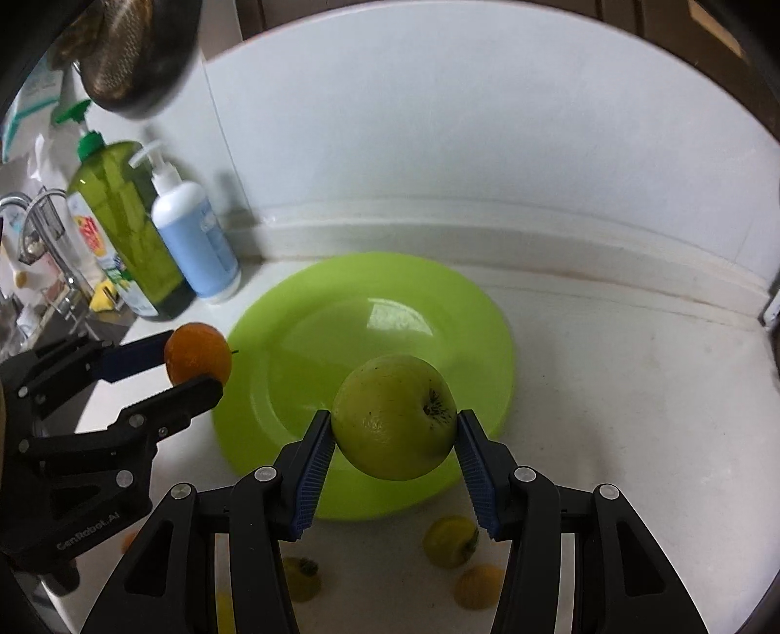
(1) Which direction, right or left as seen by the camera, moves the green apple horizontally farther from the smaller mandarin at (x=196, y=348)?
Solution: right
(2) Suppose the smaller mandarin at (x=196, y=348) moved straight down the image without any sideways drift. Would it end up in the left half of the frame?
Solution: yes
